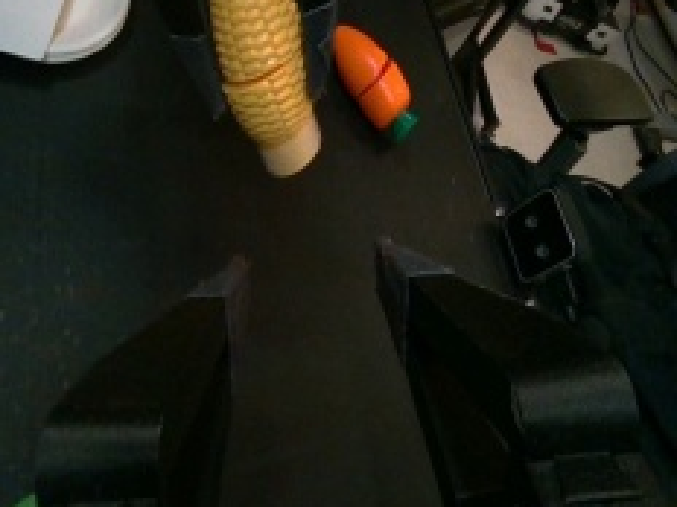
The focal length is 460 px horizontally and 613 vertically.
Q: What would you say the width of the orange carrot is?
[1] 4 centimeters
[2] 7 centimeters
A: 1
